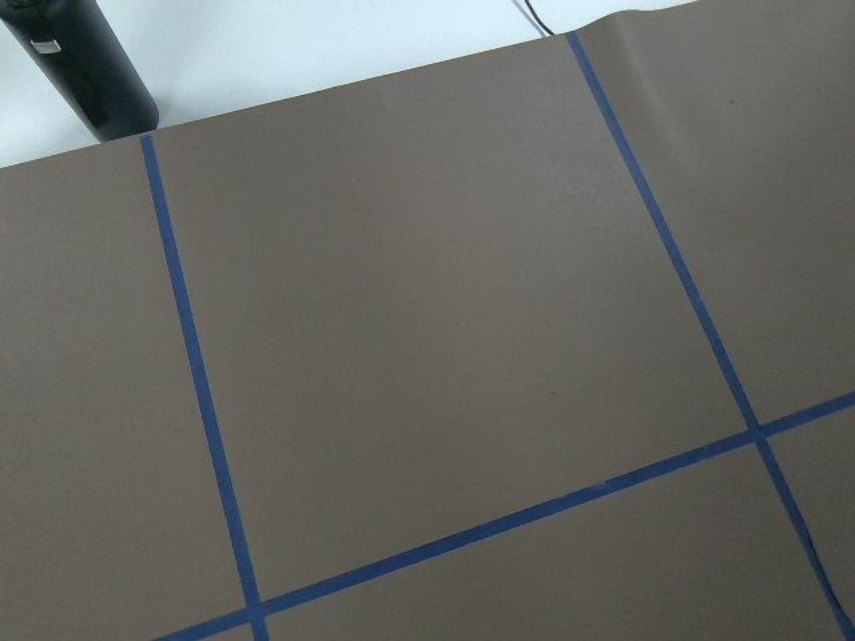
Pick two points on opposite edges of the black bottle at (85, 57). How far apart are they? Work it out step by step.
Actual size ≈ 6.8 cm
Endpoints: (53, 84), (115, 34)
Size in the image = √((115 - 53)² + (84 - 34)²) = 80 px
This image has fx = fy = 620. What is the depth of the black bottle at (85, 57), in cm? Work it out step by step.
Depth = focal length × actual size / size in the image = 620 × 6.8 / 80 = 52.7 cm
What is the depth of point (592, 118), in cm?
56.5
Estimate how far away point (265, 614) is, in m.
0.431
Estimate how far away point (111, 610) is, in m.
0.426
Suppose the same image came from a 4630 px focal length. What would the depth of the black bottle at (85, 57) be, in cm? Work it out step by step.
Depth = focal length × actual size / size in the image = 4630 × 6.8 / 80 = 393.6 cm
